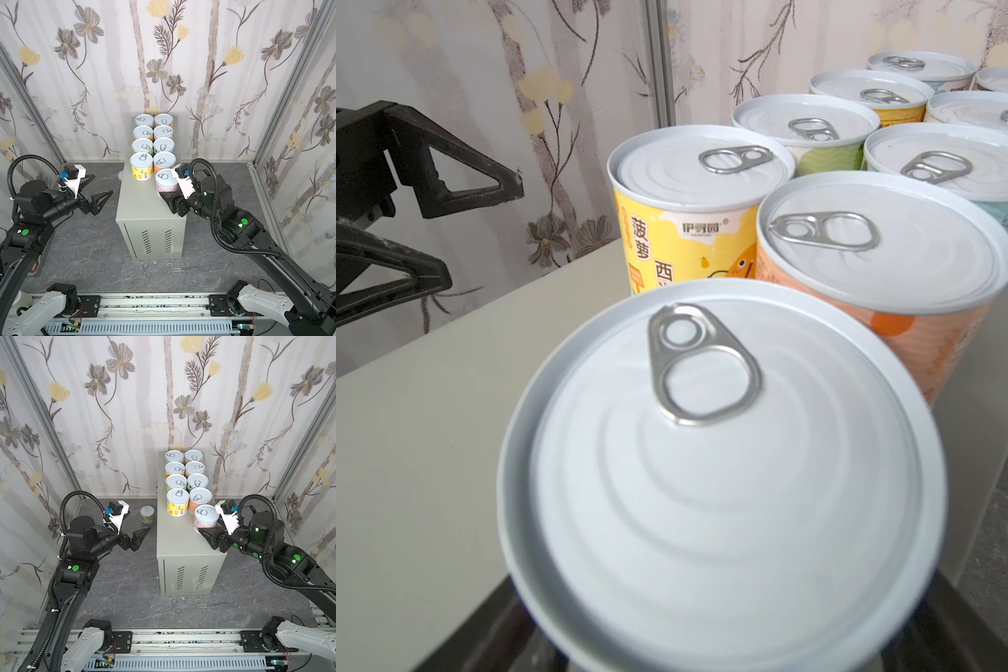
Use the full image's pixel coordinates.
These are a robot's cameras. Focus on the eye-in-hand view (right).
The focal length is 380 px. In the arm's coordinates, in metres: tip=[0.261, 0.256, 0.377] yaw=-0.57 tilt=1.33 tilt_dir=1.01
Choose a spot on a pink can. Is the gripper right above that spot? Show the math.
Pink can: pixel (724, 465)
Going straight down, the gripper lands at: (718, 539)
Gap right in the image ≈ 0.002 m
Gap up in the image ≈ -0.005 m (as if seen from straight overhead; perspective puts the point's pixel above the landing spot)
Image right, in the arm's axes = (cos(yaw), sin(yaw)) = (cos(-0.57), sin(-0.57)) = (0.842, -0.540)
Image up, in the arm's axes = (-sin(yaw), cos(yaw)) = (0.540, 0.842)
Move = gap right * image right + gap up * image up = 0.002 * (0.842, -0.540) + (-0.005) * (0.540, 0.842) = (-0.001, -0.005) m
New position = tip + move = (0.261, 0.256) + (-0.001, -0.005) = (0.260, 0.251) m
Length of the move = sqrt((-0.001)^2 + (-0.005)^2) = 0.005 m
Lined up (within 0.02 m)? 0.005 < 0.02, so yes
